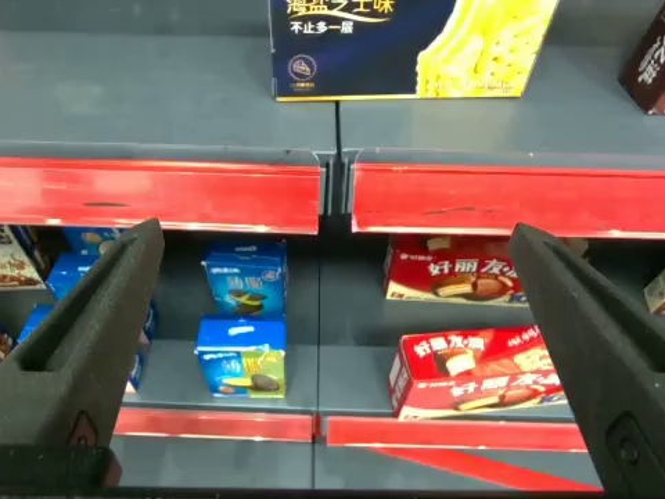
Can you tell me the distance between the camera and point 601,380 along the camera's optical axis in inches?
3.46

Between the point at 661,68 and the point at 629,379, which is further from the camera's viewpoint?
the point at 661,68

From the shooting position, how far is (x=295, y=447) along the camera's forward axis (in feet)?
2.06

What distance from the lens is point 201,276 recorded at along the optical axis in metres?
0.67

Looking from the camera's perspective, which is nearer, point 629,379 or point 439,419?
point 629,379

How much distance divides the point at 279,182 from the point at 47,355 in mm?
201

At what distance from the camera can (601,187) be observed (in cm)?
27.7

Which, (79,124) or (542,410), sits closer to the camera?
(79,124)

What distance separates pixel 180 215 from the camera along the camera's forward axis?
27.9cm

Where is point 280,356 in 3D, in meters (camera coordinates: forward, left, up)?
(0.508, 0.060, -0.119)

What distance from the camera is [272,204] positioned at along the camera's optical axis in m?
0.28

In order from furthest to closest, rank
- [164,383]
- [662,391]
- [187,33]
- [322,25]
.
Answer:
[164,383] → [187,33] → [322,25] → [662,391]

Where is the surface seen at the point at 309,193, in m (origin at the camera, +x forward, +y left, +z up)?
(0.272, 0.015, 0.034)

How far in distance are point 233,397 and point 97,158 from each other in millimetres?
392

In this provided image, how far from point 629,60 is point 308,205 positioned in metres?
0.24

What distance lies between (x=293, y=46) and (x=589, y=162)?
18.9 centimetres

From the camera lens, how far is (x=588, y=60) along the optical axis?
344mm

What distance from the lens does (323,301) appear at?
67.3 centimetres

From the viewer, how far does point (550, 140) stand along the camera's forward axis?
0.28 meters

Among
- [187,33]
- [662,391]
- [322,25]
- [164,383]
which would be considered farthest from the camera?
[164,383]

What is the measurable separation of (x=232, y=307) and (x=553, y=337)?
0.55 m

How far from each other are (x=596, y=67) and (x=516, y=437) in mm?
450

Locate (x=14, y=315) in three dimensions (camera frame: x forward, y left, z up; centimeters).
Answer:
(62.0, 45.2, -9.3)
